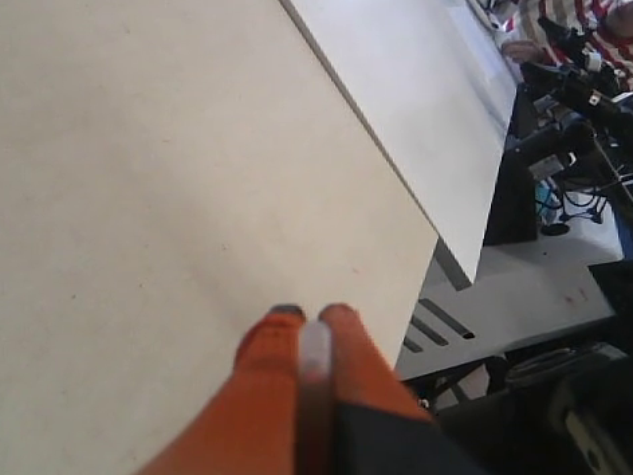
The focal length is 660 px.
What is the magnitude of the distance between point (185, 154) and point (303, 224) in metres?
0.143

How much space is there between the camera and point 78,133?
0.428 meters

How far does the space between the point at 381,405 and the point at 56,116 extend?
38.9cm

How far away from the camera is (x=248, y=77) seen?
0.646 metres

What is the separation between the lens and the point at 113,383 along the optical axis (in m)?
0.371

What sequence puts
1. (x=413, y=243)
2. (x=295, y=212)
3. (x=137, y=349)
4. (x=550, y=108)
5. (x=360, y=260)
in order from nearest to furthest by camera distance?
(x=137, y=349), (x=295, y=212), (x=360, y=260), (x=413, y=243), (x=550, y=108)

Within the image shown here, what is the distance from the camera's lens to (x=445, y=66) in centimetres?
132.9

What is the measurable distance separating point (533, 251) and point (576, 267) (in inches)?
4.27

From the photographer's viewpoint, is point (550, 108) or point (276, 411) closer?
point (276, 411)

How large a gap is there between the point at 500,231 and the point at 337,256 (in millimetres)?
1159

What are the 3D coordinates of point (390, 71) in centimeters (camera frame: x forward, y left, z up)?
(101.3, -11.6, 25.8)

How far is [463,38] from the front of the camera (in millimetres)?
1606

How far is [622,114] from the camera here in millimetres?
1362

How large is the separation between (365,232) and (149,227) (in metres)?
0.310

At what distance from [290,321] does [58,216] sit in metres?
0.315

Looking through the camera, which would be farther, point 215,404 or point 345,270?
point 345,270

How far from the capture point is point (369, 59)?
0.955 meters

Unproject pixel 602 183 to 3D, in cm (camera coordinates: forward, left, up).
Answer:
(138.0, -59.2, 11.4)

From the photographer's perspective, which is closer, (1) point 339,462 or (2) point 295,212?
(1) point 339,462

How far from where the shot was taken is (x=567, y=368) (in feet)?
1.539

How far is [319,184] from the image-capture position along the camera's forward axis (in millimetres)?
668

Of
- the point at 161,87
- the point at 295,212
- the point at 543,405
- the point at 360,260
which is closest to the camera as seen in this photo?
the point at 543,405

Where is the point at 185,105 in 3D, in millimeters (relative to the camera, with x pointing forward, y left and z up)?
(538, 108, 109)
